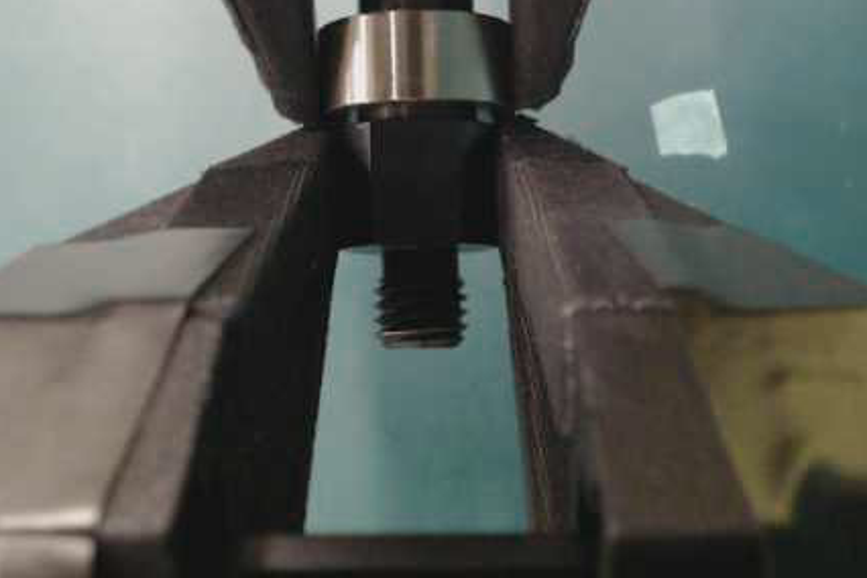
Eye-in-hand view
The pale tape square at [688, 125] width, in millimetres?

around 12 mm

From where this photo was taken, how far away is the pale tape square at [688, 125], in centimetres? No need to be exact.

around 22 cm

